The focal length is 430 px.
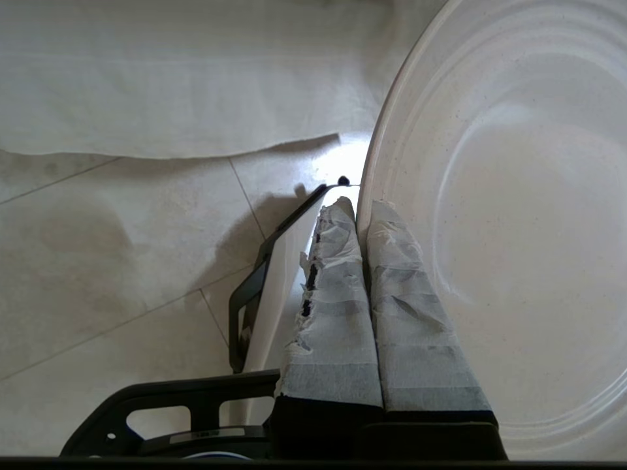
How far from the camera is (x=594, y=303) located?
0.178 meters

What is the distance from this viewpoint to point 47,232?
0.889 m

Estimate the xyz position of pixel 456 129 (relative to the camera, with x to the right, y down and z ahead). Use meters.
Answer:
(0.051, -0.037, 0.150)

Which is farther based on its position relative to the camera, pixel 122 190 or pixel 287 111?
pixel 122 190

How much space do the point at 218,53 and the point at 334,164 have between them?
51.2 centimetres

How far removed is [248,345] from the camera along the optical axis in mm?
820

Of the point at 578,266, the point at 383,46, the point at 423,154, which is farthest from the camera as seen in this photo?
the point at 383,46

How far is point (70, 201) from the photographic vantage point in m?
0.895

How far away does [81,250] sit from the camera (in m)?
0.906

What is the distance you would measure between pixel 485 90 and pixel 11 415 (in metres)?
1.117

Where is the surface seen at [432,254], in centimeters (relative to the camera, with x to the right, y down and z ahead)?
(4.5, 0.7, 15.7)

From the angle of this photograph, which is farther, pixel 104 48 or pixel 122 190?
pixel 122 190

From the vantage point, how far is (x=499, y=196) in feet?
0.530

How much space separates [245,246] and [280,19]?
0.551 metres

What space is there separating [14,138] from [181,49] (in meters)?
0.260

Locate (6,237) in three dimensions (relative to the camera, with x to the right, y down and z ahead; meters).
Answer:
(-0.622, 0.006, 0.871)

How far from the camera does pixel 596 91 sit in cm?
15.9

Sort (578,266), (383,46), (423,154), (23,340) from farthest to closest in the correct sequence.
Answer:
(23,340)
(383,46)
(578,266)
(423,154)

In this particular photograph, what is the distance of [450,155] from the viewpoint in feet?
0.498

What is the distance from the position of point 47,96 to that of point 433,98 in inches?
21.91

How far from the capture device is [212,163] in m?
0.952

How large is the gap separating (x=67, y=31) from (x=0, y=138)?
0.187 meters

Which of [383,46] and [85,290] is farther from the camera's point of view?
[85,290]
